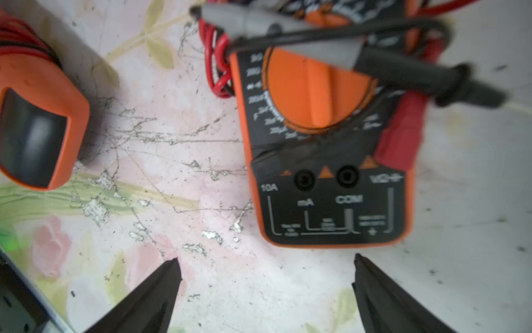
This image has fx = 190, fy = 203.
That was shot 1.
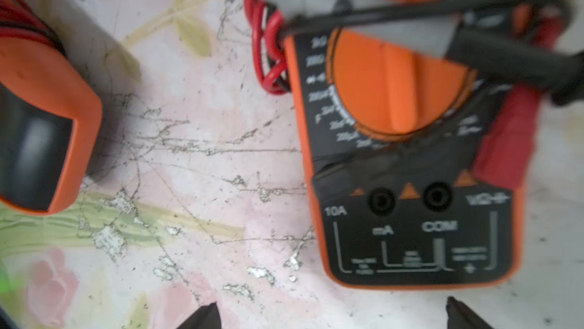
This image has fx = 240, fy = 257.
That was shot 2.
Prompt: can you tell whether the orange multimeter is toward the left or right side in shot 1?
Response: Left.

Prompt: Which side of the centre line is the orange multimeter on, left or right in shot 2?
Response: Left.

